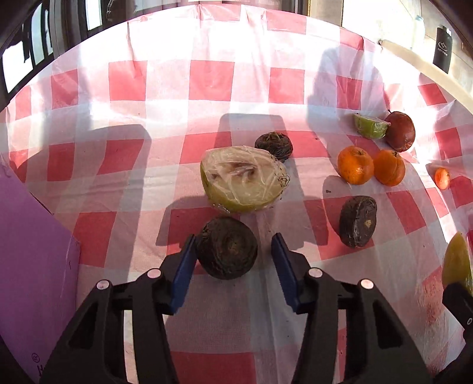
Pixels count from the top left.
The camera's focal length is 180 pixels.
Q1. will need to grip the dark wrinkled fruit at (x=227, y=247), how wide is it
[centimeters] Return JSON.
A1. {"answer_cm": 3.7}

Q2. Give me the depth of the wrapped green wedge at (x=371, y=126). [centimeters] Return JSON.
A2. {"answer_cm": 20.0}

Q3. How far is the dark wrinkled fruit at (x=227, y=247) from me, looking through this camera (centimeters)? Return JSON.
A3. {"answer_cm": 9.9}

